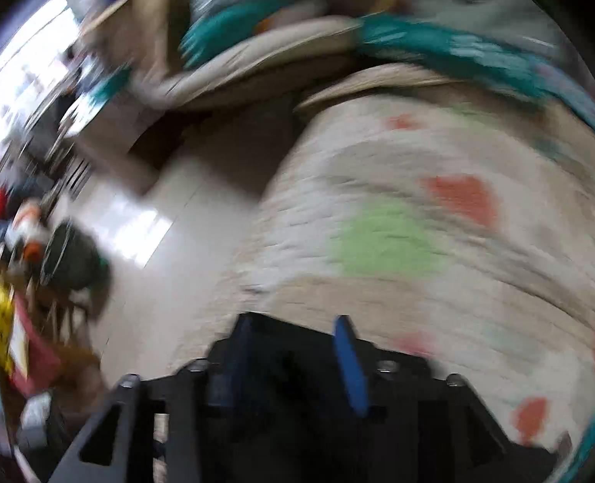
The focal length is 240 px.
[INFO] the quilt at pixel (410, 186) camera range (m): 0.215
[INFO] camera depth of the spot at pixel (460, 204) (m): 0.195
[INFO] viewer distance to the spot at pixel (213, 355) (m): 0.085
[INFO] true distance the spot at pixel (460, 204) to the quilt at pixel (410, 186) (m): 0.056
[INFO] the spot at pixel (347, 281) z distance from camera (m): 0.193
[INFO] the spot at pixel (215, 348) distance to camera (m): 0.090
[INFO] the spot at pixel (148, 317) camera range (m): 0.610
